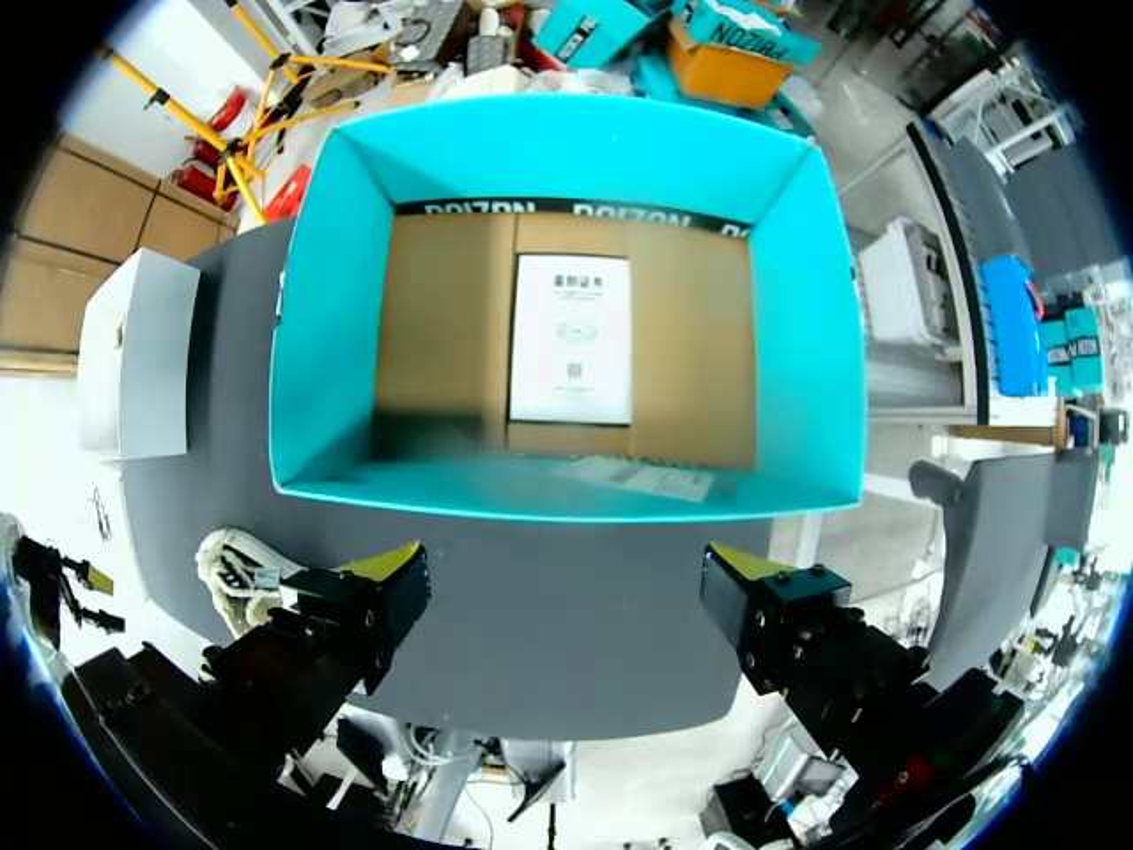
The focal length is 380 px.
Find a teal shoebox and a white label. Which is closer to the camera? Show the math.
Teal shoebox: at (321, 319), depth ≈ 23.6 cm
White label: at (570, 339), depth ≈ 34.7 cm
Comparison: 23.6 < 34.7
Closer: teal shoebox
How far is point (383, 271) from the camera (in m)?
0.333
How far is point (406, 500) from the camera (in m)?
0.191
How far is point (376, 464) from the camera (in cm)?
30.3
